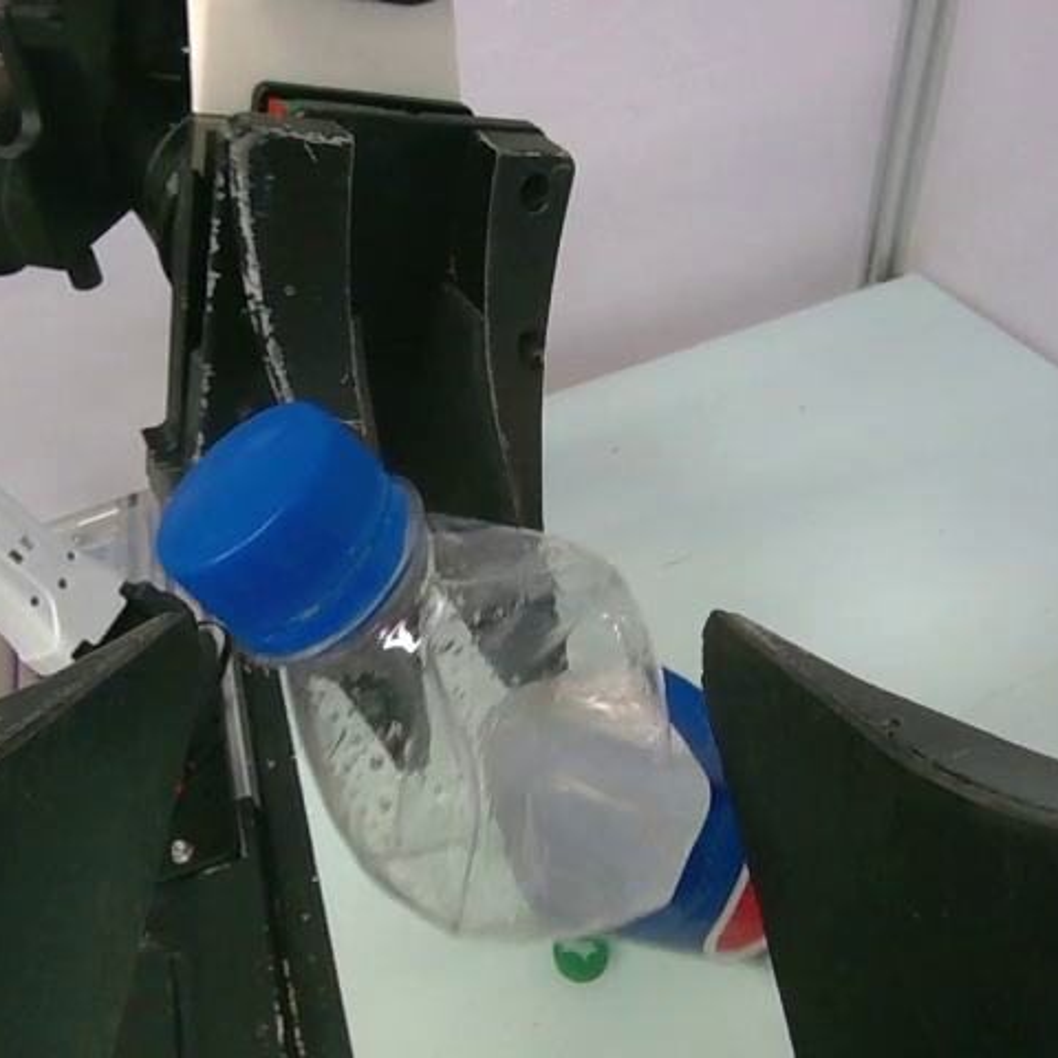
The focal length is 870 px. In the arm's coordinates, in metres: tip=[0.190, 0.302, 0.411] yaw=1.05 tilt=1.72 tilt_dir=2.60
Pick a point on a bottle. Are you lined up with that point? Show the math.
Bottle: pixel (505, 776)
Going straight down, the gripper lands at: (447, 631)
Offset right in the picture ≈ 0.009 m
Offset up in the picture ≈ -0.034 m
Picture right, in the arm's axes = (cos(yaw), sin(yaw)) = (cos(1.05), sin(1.05)) = (0.498, 0.867)
Picture up, in the arm's axes = (-sin(yaw), cos(yaw)) = (-0.867, 0.498)
Move = offset right × picture right + offset up × picture up = 0.009 × (0.498, 0.867) + (-0.034) × (-0.867, 0.498) = (0.034, -0.009) m
Goal = tip + move = (0.190, 0.302) + (0.034, -0.009) = (0.224, 0.293) m
Distance to move = √(0.034² + (-0.009)²) = 0.035 m
Lined up (within 0.02 m)? 0.035 ≥ 0.02, so no
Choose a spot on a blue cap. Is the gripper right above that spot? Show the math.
Blue cap: pixel (285, 530)
Going straight down, the gripper lands at: (447, 631)
Offset right in the picture ≈ -0.010 m
Offset up in the picture ≈ -0.024 m (measured parallel to the ground, though from here the point appears above the landing spot)
Picture right, in the arm's axes = (cos(yaw), sin(yaw)) = (cos(1.05), sin(1.05)) = (0.498, 0.867)
Picture up, in the arm's axes = (-sin(yaw), cos(yaw)) = (-0.867, 0.498)
Move = offset right × picture right + offset up × picture up = -0.010 × (0.498, 0.867) + (-0.024) × (-0.867, 0.498) = (0.016, -0.021) m
Goal = tip + move = (0.190, 0.302) + (0.016, -0.021) = (0.206, 0.281) m
Distance to move = √(0.016² + (-0.021)²) = 0.026 m
Lined up (within 0.02 m)? 0.026 ≥ 0.02, so no
